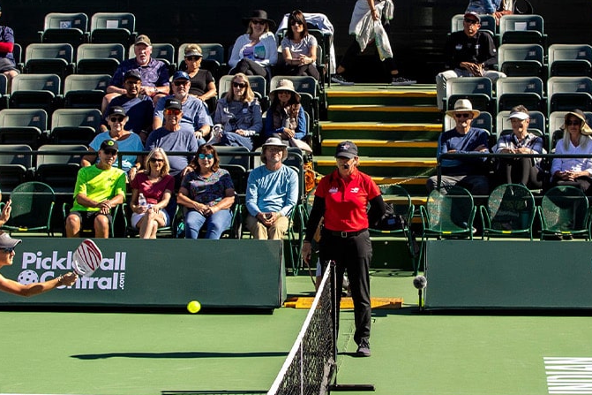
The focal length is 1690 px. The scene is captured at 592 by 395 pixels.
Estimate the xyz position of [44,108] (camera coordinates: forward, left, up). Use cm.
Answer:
(2017, 301, 107)

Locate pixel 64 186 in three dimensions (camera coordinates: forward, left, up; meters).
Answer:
(18.73, 2.57, 0.12)

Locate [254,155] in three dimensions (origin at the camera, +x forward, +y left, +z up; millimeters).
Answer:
(17634, 433, 442)

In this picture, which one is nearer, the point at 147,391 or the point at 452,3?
the point at 147,391

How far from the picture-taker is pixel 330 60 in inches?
850

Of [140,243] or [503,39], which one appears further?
[503,39]

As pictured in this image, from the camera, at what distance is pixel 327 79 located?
71.1 ft

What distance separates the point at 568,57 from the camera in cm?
2058

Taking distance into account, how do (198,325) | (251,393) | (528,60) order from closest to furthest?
(251,393), (198,325), (528,60)

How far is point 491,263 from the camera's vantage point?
16743mm

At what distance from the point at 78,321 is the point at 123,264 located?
81 cm

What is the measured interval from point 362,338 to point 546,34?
28.7 feet

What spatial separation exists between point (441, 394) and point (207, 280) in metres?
4.12

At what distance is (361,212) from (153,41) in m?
8.70

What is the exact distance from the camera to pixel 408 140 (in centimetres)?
2054

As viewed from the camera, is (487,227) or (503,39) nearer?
(487,227)

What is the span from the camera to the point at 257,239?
1689cm

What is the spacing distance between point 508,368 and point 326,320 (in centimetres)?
194

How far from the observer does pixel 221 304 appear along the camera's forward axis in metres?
16.9

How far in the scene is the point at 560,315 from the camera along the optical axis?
55.0ft

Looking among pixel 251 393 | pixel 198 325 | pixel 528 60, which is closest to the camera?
pixel 251 393

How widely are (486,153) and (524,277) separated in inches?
62.6

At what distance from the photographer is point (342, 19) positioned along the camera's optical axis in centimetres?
2238
